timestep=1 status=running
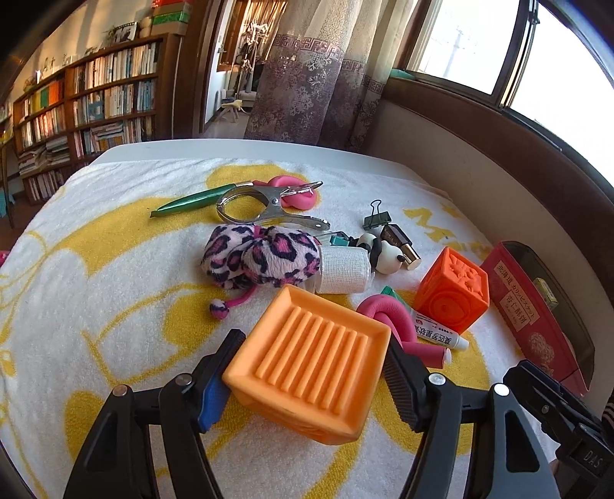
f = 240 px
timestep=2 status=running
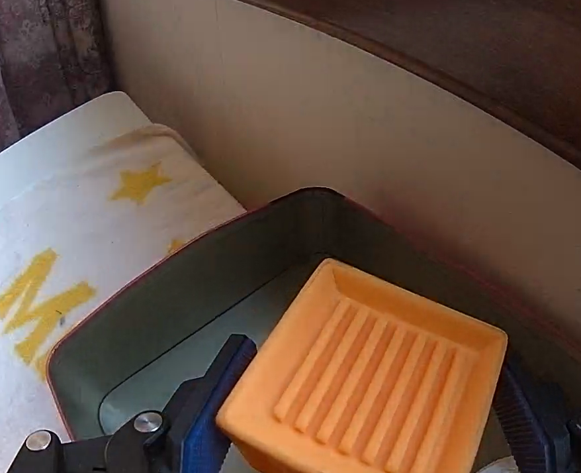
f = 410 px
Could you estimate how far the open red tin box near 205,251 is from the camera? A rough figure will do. Its depth is about 197 millimetres.
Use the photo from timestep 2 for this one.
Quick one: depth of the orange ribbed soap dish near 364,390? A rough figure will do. It's 85 millimetres away.
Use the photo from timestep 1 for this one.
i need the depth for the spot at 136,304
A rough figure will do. I'd say 137 millimetres.
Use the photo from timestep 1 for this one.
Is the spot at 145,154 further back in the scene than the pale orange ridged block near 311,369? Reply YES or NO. YES.
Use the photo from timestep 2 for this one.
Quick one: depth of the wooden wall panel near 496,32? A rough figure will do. 105 millimetres from the camera.
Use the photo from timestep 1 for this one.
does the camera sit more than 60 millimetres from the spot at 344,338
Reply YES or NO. YES.
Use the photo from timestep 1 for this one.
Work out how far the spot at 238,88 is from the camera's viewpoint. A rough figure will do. Somewhere near 2881 millimetres.
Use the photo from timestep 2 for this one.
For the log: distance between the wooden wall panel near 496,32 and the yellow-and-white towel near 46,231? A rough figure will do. About 335 millimetres, straight-line.
